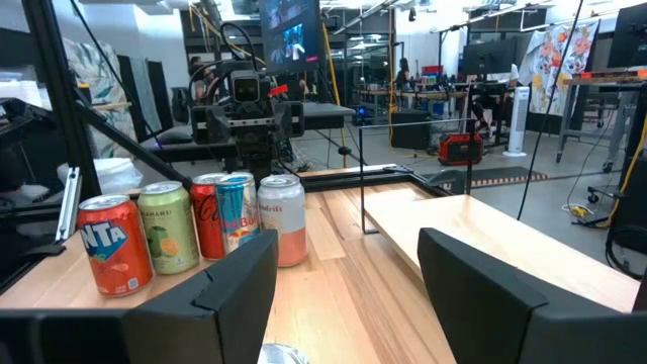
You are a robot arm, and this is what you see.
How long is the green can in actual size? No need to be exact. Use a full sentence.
At its longest, the green can measures roughly 0.13 metres.

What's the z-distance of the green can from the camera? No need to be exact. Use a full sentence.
The range from the camera to the green can is 0.43 metres.

